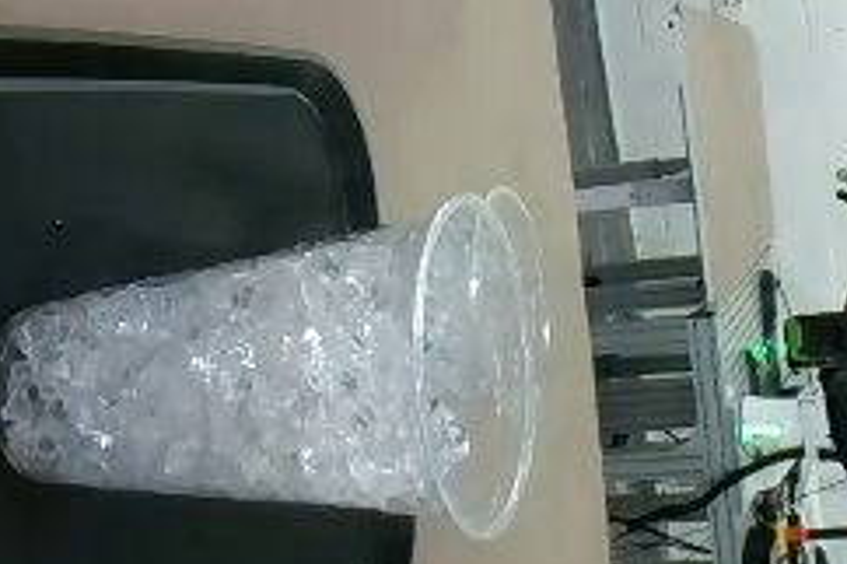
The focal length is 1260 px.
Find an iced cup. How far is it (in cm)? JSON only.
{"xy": [271, 390], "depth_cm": 31.5}
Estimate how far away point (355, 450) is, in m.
0.32
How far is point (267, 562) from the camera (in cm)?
51.5
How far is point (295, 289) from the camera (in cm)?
31.7
